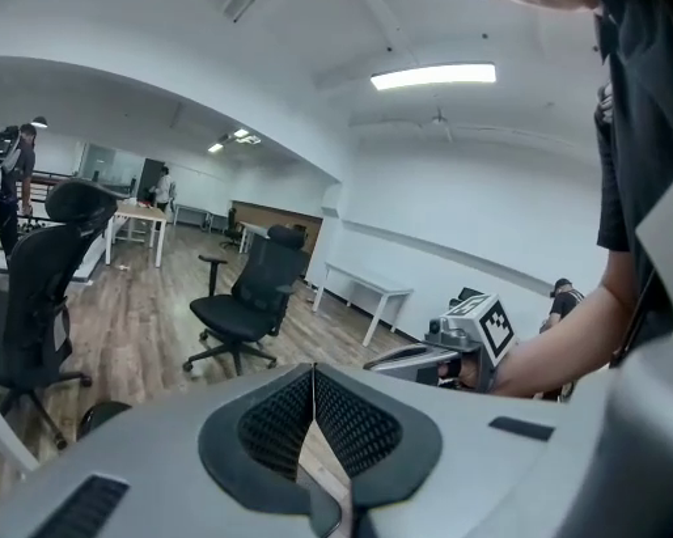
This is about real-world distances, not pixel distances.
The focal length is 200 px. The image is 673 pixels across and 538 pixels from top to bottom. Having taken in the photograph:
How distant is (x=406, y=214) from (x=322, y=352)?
7.845 ft

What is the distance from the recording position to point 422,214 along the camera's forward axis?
2884 millimetres

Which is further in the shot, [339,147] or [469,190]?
[339,147]

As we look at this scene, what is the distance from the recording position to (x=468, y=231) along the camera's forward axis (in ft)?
8.191

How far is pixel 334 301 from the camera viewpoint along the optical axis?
12.002 feet

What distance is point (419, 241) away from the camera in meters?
2.965

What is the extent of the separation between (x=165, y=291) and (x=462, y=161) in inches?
168.62

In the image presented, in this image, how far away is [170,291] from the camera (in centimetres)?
181.8

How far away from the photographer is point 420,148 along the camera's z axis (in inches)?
113.07

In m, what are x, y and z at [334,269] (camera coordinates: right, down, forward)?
(-0.025, 0.000, 2.660)

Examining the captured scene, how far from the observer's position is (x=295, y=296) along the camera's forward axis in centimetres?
322.4

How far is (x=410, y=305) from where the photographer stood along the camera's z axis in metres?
2.982

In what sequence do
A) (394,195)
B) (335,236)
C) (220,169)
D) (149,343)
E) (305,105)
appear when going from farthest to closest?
(220,169) > (335,236) > (394,195) > (305,105) > (149,343)

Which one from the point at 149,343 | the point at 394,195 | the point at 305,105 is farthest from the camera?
the point at 394,195

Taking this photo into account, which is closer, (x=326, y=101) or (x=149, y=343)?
(x=149, y=343)

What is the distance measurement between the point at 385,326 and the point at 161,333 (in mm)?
2994

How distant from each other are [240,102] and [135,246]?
3.078 meters

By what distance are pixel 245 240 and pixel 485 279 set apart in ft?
17.844

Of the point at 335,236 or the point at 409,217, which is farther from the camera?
the point at 335,236

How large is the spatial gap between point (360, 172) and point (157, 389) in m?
4.042

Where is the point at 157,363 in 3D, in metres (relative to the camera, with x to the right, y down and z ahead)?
(-1.177, 0.642, 0.931)

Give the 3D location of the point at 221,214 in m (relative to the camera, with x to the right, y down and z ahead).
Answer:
(-3.594, -1.785, 5.536)

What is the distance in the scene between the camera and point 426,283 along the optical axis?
113.10 inches
